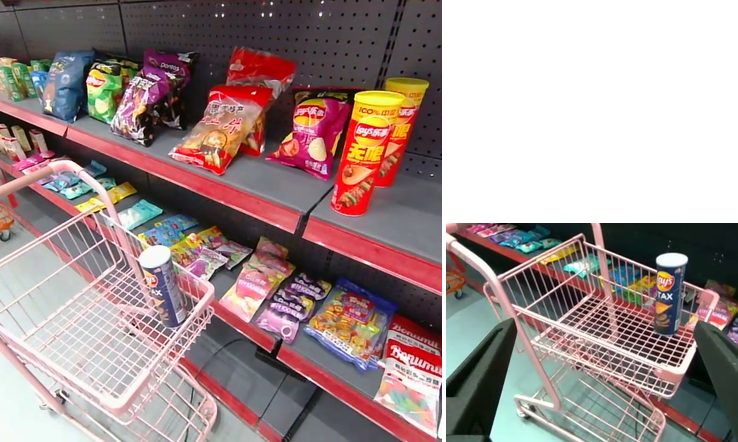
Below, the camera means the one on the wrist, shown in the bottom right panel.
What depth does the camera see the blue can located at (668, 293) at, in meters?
0.542
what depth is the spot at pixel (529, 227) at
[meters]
1.492
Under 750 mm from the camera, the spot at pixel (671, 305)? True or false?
true
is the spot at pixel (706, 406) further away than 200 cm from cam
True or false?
false
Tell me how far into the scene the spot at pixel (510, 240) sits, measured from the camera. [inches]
53.5
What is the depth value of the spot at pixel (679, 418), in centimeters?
99.1
